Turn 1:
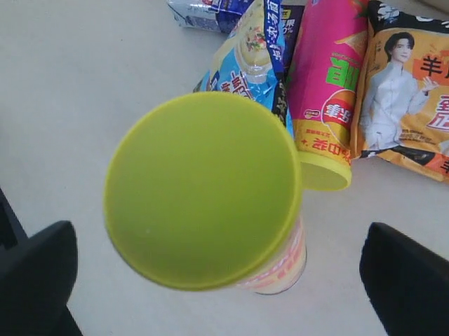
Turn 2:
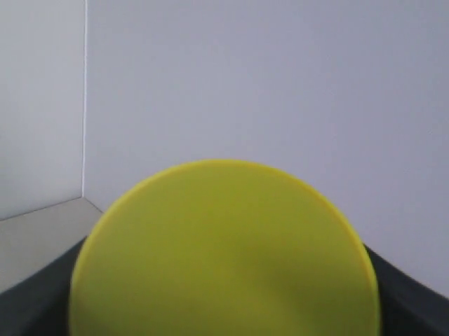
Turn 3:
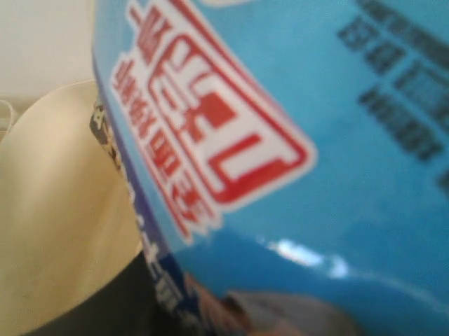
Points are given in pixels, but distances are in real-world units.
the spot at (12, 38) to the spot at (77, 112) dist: 86 mm.
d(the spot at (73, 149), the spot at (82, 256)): 115 mm.
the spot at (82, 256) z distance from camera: 376 mm.
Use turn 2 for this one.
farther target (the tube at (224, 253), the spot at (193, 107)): The spot at (193, 107).
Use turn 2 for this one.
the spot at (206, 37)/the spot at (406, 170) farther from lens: The spot at (206, 37).
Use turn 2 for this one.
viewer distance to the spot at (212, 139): 518 mm.
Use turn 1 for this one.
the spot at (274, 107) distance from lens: 233 mm.
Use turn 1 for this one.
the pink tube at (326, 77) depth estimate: 290 mm.
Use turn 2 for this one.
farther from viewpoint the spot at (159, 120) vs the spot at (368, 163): The spot at (159, 120).
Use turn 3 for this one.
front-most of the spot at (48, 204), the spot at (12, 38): The spot at (12, 38).
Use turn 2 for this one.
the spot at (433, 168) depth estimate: 325 mm.
